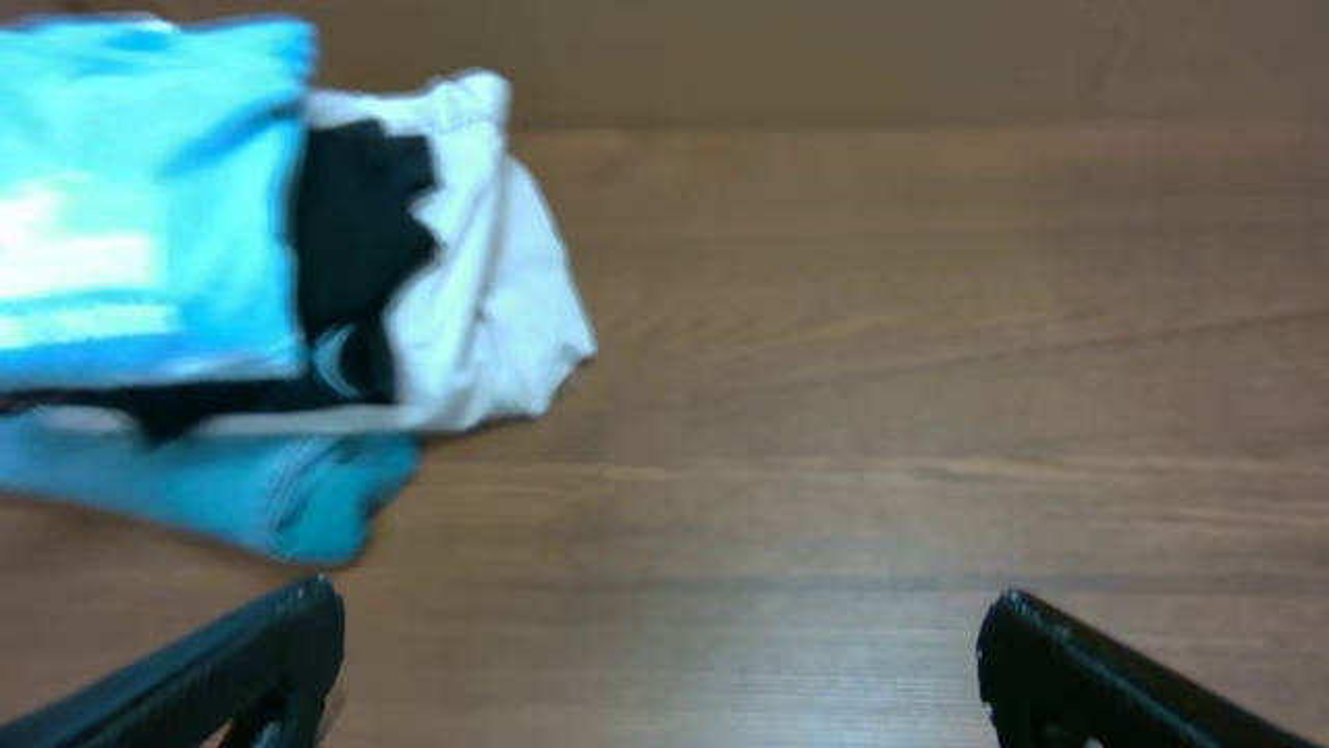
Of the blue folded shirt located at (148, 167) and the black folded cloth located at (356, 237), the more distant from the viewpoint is the black folded cloth.
